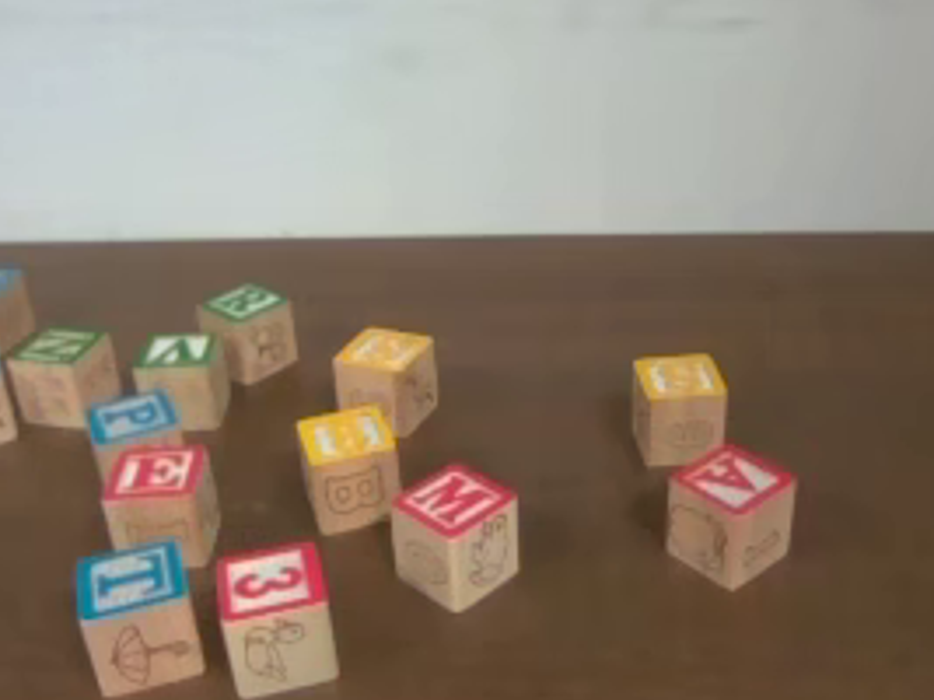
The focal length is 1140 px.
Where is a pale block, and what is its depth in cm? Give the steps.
Location: (456, 537)
Edge pixels: (456, 467), (456, 610)
Size in the image = 610 - 467 = 143 px
Real size ~ 4.6 cm
Distance = focal length * real size / size in the image = 1140 * 4.6 / 143 = 36.7 cm
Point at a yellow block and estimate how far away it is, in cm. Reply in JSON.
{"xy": [348, 432], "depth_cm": 40.2}
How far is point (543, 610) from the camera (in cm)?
36.4
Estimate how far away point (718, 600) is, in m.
0.365
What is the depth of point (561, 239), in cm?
62.3
